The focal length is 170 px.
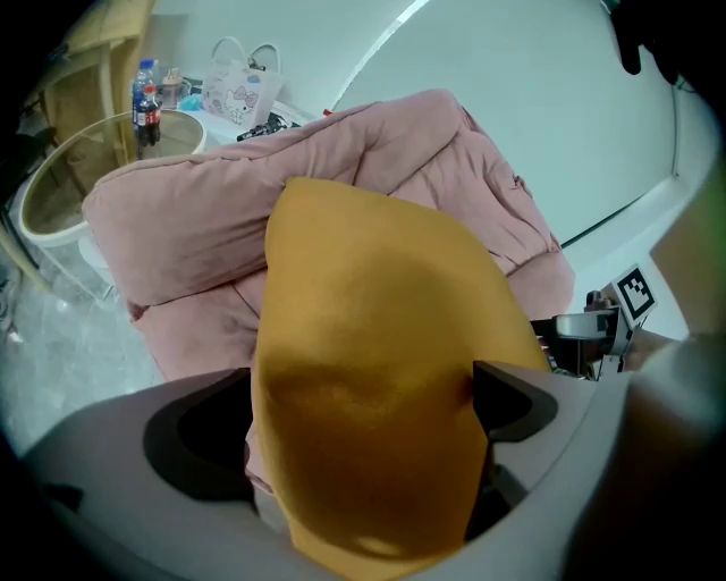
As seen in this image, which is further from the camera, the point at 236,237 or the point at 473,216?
the point at 473,216

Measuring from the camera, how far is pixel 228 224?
0.542ft

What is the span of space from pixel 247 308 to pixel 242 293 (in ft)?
0.082

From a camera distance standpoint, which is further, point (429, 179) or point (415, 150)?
point (429, 179)

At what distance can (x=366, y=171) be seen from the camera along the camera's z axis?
0.309 metres

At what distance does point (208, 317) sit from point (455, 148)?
1.925ft

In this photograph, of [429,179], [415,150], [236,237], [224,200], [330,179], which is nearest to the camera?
[224,200]

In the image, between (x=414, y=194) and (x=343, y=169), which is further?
(x=414, y=194)

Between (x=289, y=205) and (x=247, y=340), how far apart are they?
0.201 metres

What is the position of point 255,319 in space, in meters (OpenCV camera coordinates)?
(-0.173, 0.051, 0.242)

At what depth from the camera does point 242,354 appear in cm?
20.6

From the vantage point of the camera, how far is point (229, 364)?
0.186m

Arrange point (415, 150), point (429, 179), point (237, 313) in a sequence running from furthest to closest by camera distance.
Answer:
point (429, 179)
point (415, 150)
point (237, 313)

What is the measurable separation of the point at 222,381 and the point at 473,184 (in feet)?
1.645

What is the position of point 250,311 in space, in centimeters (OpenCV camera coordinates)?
(-18.1, 3.8, 23.9)

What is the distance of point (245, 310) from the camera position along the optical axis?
0.766 feet

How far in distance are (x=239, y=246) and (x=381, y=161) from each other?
11.86 inches

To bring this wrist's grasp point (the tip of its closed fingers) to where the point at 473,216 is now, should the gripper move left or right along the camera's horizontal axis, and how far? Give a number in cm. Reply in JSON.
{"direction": "right", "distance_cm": 24.9}

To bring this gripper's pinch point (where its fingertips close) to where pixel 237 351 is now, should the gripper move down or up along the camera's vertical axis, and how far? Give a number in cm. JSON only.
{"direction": "down", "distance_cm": 3.8}

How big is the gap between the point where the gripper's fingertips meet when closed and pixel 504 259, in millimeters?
433

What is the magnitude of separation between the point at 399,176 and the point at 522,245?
13.54 inches

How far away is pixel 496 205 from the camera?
1.049ft

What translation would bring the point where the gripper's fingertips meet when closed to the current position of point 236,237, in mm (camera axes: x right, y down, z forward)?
(-170, -116, 73)

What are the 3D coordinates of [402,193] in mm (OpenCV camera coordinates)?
(89, -222, 370)

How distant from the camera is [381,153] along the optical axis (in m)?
0.286

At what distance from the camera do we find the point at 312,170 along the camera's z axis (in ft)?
0.747

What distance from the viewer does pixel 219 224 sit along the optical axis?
6.13 inches
